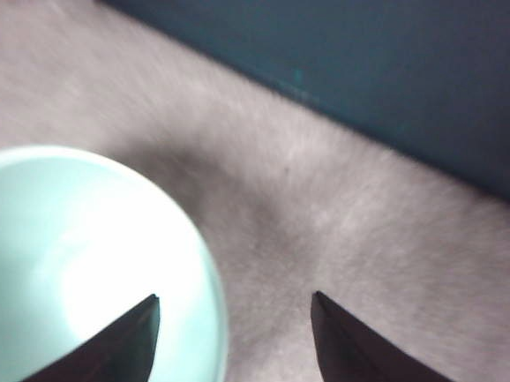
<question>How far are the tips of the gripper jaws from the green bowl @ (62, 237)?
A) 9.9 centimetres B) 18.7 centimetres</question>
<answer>A</answer>
